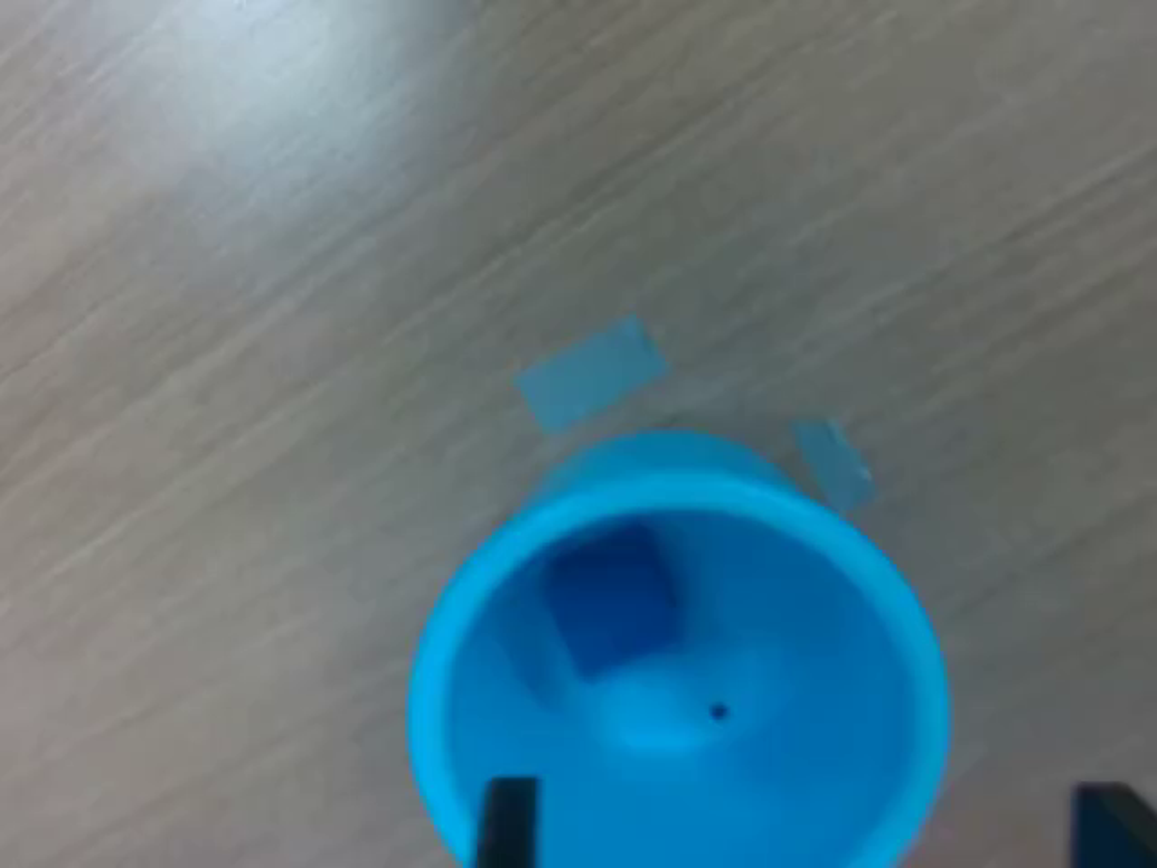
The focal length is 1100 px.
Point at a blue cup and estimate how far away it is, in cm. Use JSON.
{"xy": [677, 642], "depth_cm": 27.4}
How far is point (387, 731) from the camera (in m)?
0.288
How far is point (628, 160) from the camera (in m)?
0.249
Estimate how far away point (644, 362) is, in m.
0.261
